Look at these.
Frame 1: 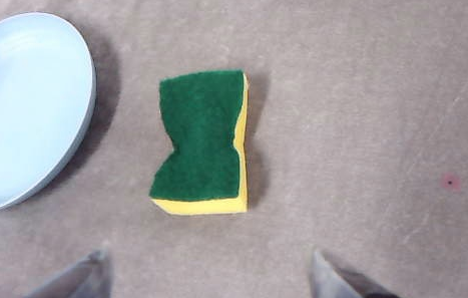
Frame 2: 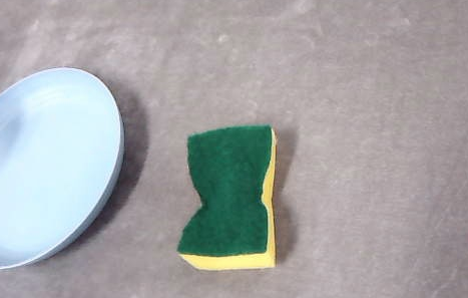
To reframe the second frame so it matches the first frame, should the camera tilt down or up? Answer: Down.
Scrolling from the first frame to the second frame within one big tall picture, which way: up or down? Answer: Up.
